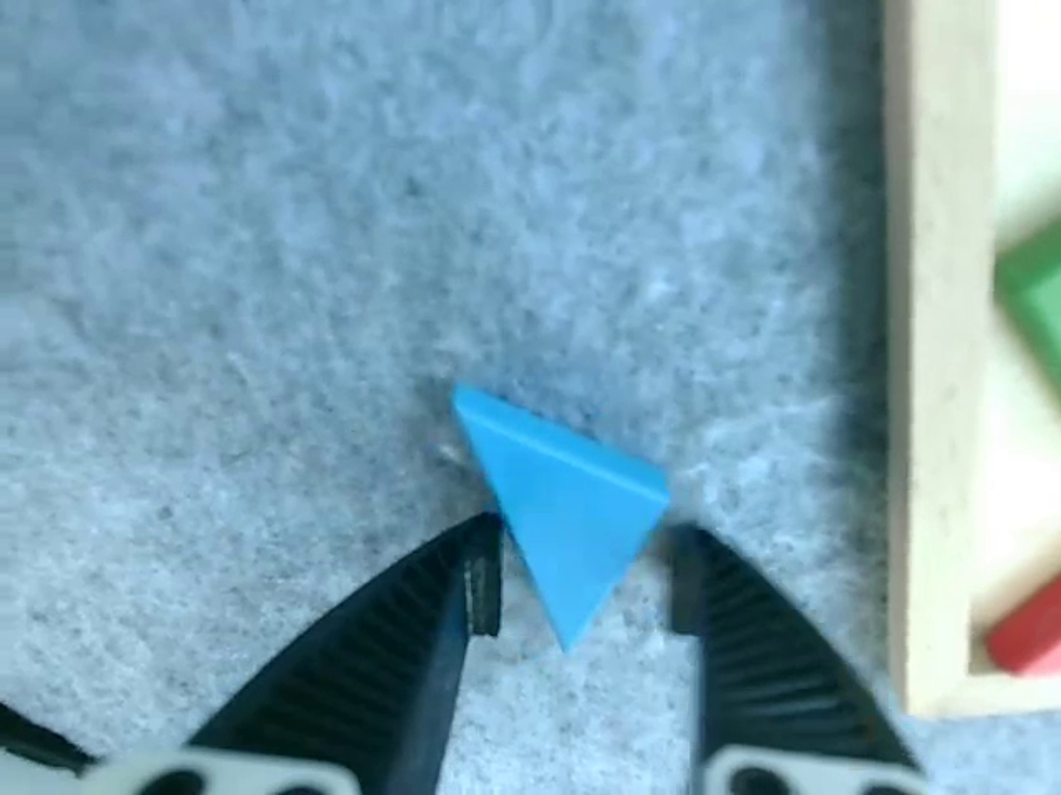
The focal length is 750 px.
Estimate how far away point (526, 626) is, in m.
0.13
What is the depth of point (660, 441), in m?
0.11
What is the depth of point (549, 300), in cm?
10.2
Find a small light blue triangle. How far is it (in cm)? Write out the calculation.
Pixel: (564, 499)
Endpoints: (506, 520), (639, 459)
Size in the image = √((639 - 506)² + (520 - 459)²) = 146 px
Actual size ≈ 2.1 cm
Depth = focal length × actual size / size in the image = 750 × 2.1 / 146 = 10.8 cm
